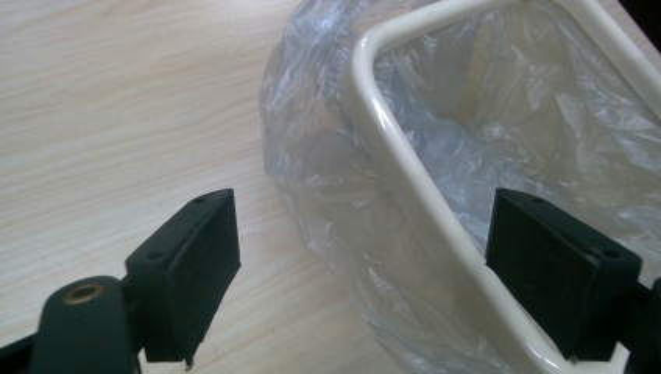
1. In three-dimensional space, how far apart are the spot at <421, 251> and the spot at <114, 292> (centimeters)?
10.8
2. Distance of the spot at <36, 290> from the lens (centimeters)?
21.6
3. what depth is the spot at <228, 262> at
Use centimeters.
8.7
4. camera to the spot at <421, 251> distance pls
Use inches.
5.4
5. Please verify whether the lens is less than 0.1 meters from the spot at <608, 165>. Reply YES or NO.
NO
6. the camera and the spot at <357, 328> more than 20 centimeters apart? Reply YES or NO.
YES
